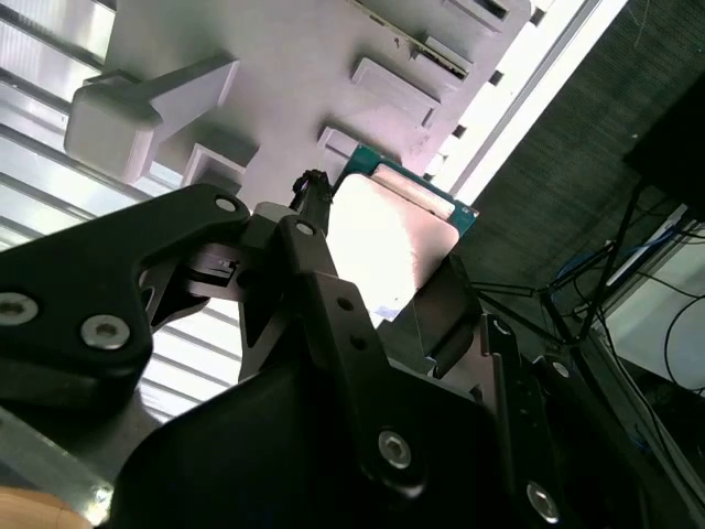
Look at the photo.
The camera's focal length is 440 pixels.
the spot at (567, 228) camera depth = 1251 mm
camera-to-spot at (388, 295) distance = 157 mm
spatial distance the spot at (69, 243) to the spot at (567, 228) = 1357 mm
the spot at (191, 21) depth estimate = 264 mm
